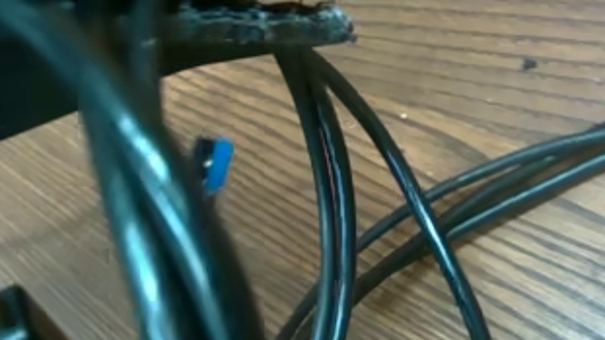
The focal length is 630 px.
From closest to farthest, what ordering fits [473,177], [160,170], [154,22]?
[160,170], [154,22], [473,177]

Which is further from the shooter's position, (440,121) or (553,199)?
(440,121)

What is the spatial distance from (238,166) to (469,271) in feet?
0.338

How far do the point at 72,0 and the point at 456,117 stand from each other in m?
0.158

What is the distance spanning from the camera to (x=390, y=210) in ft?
0.704

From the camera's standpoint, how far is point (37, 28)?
0.238ft

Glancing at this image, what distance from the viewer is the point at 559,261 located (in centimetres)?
18.3

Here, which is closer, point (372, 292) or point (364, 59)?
point (372, 292)

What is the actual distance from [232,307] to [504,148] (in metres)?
0.160

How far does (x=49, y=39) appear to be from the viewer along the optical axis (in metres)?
0.072

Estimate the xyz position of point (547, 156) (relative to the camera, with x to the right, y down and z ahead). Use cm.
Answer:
(7.3, -0.4, 19.6)

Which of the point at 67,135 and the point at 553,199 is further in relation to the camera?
the point at 67,135

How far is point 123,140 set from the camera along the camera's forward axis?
0.065 metres

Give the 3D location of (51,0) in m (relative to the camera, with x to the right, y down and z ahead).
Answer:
(-0.031, -0.021, 0.077)

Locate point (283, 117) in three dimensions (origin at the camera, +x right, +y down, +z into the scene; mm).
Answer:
(-8, -21, 255)

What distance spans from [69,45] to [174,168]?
20 mm

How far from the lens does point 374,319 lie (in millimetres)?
200

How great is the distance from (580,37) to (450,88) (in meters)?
0.043

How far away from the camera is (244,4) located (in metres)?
0.103

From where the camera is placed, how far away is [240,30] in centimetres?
10.0

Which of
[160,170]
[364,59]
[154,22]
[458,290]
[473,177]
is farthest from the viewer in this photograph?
[364,59]

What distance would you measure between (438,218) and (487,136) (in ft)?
0.105

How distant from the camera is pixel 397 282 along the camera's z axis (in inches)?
7.95
